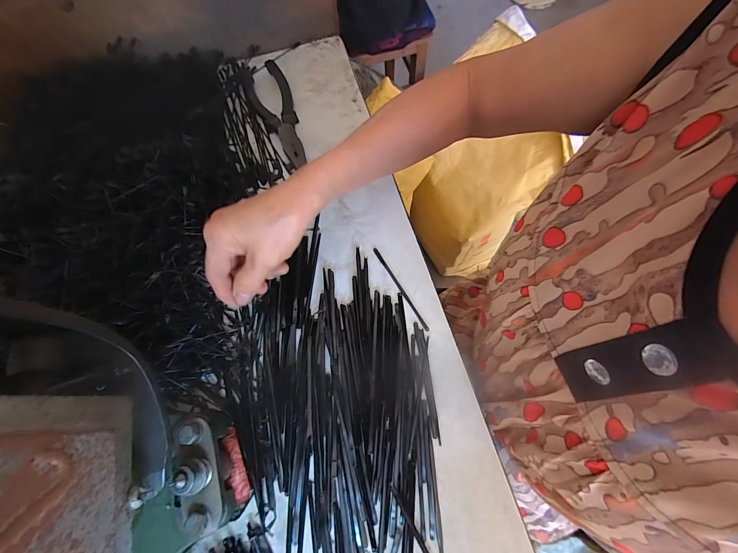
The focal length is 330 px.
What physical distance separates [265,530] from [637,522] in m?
0.253

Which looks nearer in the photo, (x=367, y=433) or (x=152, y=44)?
(x=367, y=433)

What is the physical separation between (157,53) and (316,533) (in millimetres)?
575

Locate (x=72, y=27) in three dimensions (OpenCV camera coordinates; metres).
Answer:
(-0.340, -0.286, 0.378)

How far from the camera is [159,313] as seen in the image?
302mm

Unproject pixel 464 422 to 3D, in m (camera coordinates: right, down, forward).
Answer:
(0.081, 0.124, 0.281)

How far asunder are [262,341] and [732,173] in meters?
0.330

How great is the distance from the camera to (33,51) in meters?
0.382

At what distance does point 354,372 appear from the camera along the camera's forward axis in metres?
0.296

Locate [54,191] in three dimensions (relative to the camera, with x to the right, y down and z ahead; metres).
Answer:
(-0.308, -0.083, 0.323)

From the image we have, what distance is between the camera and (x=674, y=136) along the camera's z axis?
16.7cm

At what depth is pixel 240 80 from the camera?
16.88 inches

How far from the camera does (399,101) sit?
0.300 meters

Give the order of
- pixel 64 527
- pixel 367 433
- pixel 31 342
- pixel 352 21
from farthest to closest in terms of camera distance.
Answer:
pixel 352 21
pixel 367 433
pixel 31 342
pixel 64 527

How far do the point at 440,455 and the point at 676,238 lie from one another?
222 mm

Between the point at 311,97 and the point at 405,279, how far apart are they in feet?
0.915

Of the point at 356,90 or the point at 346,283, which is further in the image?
the point at 356,90

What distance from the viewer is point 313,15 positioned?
1.456 feet

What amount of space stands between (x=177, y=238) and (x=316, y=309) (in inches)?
6.06

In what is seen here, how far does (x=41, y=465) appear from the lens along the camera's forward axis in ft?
0.366

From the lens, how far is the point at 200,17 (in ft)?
1.337

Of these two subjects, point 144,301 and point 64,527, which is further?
point 144,301

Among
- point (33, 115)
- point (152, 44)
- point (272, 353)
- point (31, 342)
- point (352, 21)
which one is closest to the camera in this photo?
point (31, 342)
